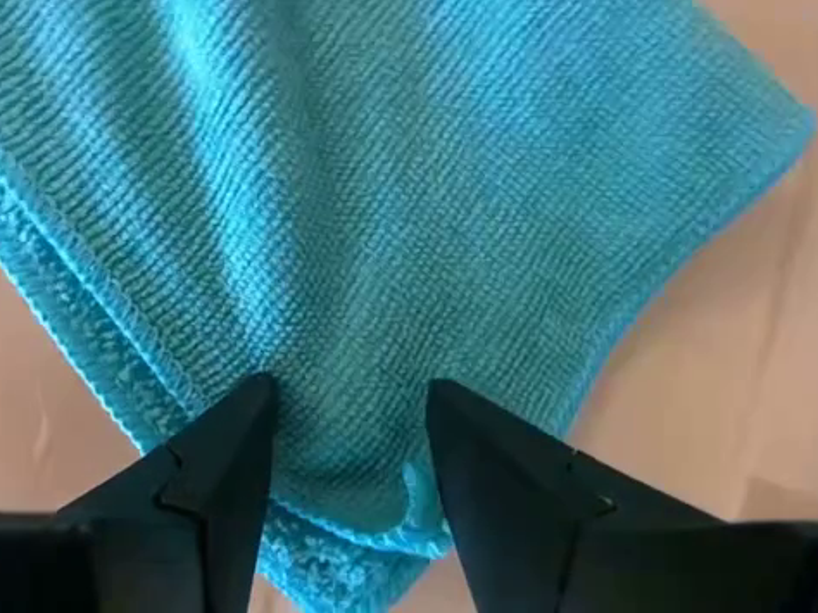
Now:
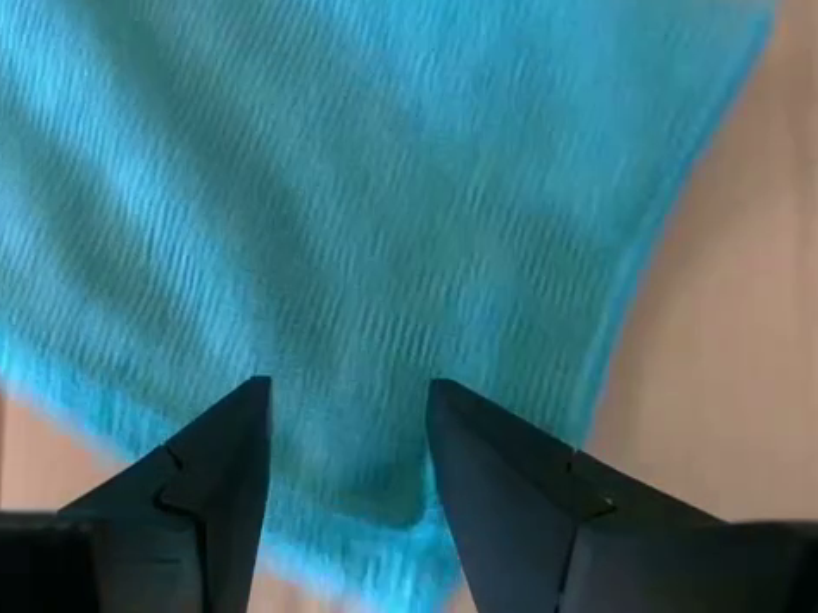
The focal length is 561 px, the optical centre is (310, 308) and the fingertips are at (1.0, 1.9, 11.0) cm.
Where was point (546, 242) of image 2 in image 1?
[563, 272]
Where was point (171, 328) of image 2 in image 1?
[194, 241]
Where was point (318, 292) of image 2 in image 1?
[343, 262]
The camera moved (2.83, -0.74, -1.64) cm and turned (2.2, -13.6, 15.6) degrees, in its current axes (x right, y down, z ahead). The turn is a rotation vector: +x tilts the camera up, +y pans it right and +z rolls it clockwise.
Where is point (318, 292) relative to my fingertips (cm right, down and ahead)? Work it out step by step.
In image 1: (343, 262)
Lens distortion: small
Corrected for the turn = (343, 262) rotated by (-2.2, 13.6, -15.6) degrees = (468, 256)
Parallax in x = 468 - 318 = 150 px
Pixels from centre = 468 - 310 = 158 px
Depth = (focal length · move right - pixels from centre · move ahead) / parallax = (561 · 2.83 - 158 · (-1.64)) / 150 = (1587.63 - (-259.12)) / 150 = 1846.75 / 150 = 12.3 cm
Right of the camera = (x - centre x) · depth / focal length = (318 - 310) · 12.3 / 561 = 0.2 cm
Down from the camera = (y - centre y) · depth / focal length = (292 - 308) · 12.3 / 561 = -0.4 cm
From the fingertips = (right, down, depth) - fingertips = (0.2, -0.4, 12.3) - (1.0, 1.9, 11.0) = (-0.8, -2.3, 1.3) cm
Between the fingers? no
